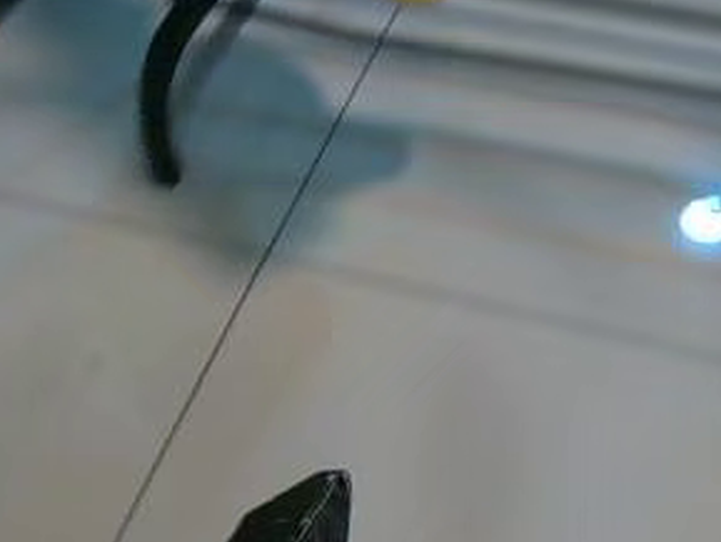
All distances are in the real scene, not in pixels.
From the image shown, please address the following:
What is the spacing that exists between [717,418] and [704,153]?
0.327 metres

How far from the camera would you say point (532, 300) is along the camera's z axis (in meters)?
0.914

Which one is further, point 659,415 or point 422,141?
point 422,141

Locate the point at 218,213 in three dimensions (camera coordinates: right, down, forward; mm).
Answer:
(-136, -54, 1024)

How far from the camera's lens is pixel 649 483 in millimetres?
784

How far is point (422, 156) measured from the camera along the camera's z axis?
1.054 metres

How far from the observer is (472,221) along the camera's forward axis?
0.987 meters

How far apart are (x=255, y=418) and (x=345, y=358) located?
0.310 ft

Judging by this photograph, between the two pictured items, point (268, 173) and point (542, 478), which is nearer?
point (542, 478)

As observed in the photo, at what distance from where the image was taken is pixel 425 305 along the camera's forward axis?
3.028 feet

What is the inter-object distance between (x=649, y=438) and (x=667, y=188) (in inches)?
11.69

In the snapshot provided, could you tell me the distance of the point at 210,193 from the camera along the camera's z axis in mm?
1043

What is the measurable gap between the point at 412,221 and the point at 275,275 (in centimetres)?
14.4

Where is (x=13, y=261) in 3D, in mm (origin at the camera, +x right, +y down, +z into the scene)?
(-324, -7, 1004)

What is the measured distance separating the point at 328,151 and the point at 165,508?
42.0cm

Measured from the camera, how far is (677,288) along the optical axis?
0.909 m

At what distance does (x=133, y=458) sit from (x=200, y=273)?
19.7 cm

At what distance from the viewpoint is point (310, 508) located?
96 mm

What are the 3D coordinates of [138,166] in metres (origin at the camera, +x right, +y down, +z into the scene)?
(-0.223, -0.104, 1.079)

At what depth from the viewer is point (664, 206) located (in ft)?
3.212
